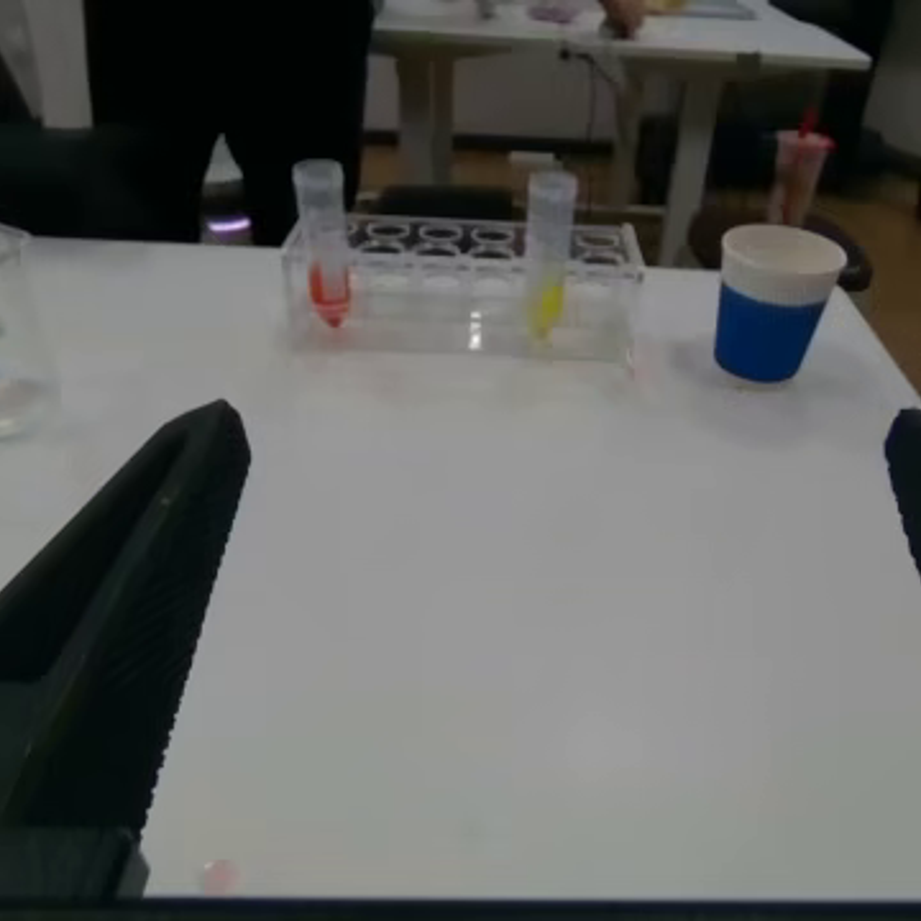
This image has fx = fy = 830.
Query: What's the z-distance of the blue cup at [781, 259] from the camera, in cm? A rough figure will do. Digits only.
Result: 56
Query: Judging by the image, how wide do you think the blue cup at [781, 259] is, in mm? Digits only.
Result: 64
